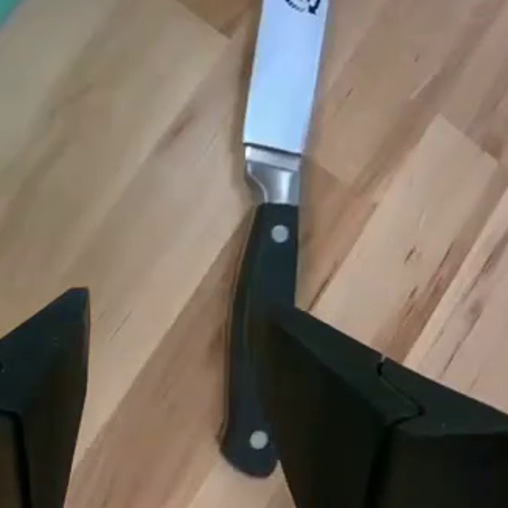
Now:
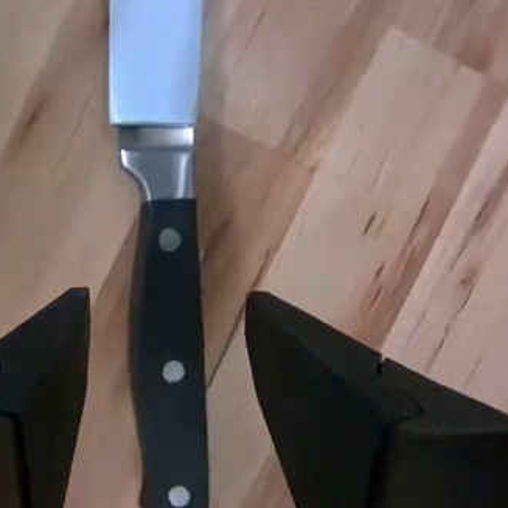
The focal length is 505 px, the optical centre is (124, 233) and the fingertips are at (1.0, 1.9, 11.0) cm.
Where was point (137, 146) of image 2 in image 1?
[258, 161]
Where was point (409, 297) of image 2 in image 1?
[432, 316]
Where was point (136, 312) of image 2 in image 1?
[245, 285]
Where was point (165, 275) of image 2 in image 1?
[270, 261]
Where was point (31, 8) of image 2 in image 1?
[193, 50]
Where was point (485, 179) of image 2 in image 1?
[493, 236]
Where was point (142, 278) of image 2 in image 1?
[251, 262]
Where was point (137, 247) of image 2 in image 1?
[250, 239]
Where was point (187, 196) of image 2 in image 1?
[293, 203]
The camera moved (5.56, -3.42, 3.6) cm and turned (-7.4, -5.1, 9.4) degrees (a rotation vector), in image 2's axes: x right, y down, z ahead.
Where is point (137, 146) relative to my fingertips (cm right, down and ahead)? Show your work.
Match in image 1: (258, 161)
Lens distortion: small
Without the rotation = (258, 161) rotated by (7.4, 5.1, -9.4) degrees = (292, 64)
Parallax in x = 292 - 137 = 155 px
Pixels from centre = 292 - 124 = 168 px
Depth = (focal length × move right - pixels from centre × move ahead) / parallax = (505 × 5.56 - 168 × 3.6) / 155 = (2807.8 - 604.8) / 155 = 2203 / 155 = 14.2 cm
Right of the camera = (x - centre x) × depth / focal length = (137 - 124) × 14.2 / 505 = 0.4 cm
Down from the camera = (y - centre y) × depth / focal length = (146 - 233) × 14.2 / 505 = -2.4 cm
Offset = (right, down, depth) - fingertips = (0.4, -2.4, 14.2) - (1.0, 1.9, 11.0) = (-0.6, -4.3, 3.2) cm
Is that point where the fingertips would close? no
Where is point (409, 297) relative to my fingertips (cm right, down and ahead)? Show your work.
Match in image 1: (432, 316)
Lens distortion: small
Without the rotation = (432, 316) rotated by (7.4, 5.1, -9.4) degrees = (500, 196)
Parallax in y = 196 - 297 = -101 px
Pixels from centre = 196 - 233 = -37 px
Depth = (focal length × move down - pixels from centre × move ahead) / parallax = (505 × (-3.42) - (-37) × 3.6) / (-101) = (-1727.1 - (-133.2)) / (-101) = -1593.9 / (-101) = 15.8 cm
Right of the camera = (x - centre x) × depth / focal length = (409 - 124) × 15.8 / 505 = 8.9 cm
Down from the camera = (y - centre y) × depth / focal length = (297 - 233) × 15.8 / 505 = 2.0 cm
Offset = (right, down, depth) - fingertips = (8.9, 2.0, 15.8) - (1.0, 1.9, 11.0) = (7.9, 0.1, 4.8) cm
Is that point where the fingertips would close? no
